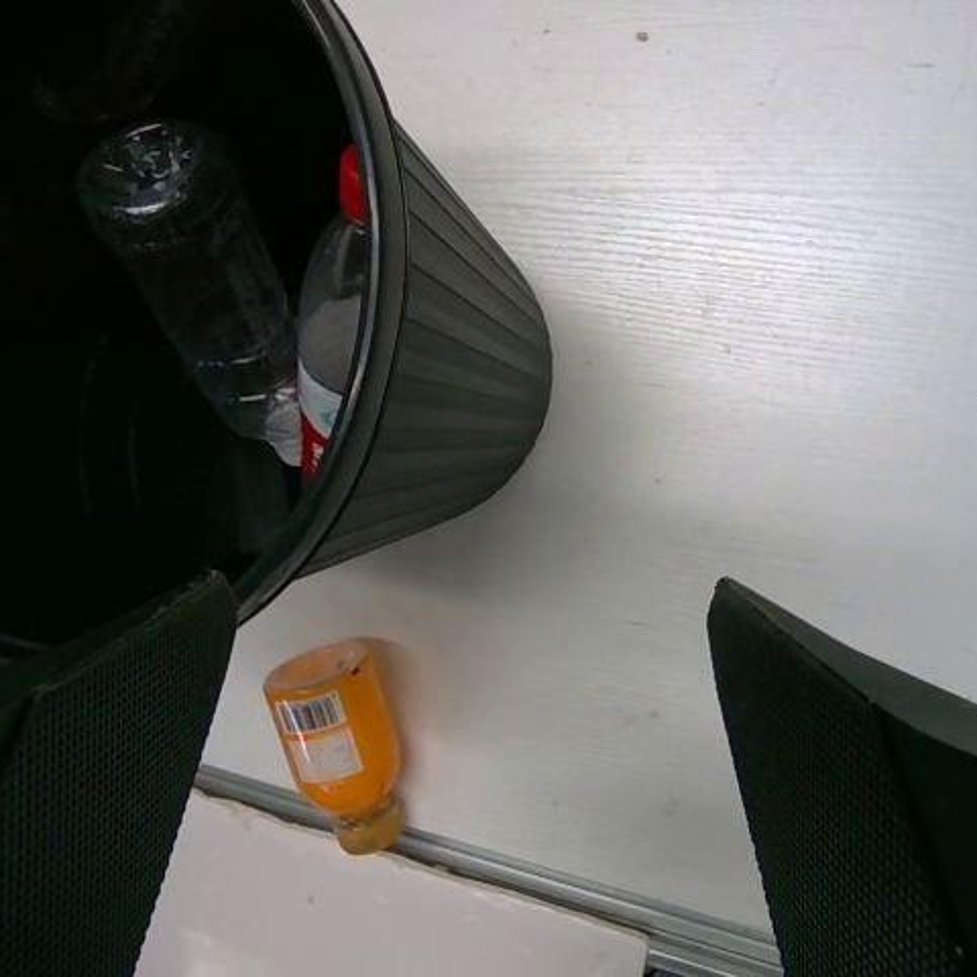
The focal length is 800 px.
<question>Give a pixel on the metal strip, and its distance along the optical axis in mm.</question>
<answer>(524, 886), 478 mm</answer>
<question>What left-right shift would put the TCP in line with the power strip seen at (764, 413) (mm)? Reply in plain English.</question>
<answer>I don't see a power strip.</answer>
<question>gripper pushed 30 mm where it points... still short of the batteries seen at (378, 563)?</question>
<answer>No batteries in view, so I can't say.</answer>
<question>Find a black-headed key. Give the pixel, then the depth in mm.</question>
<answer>I don't see any black-headed key in this image.</answer>
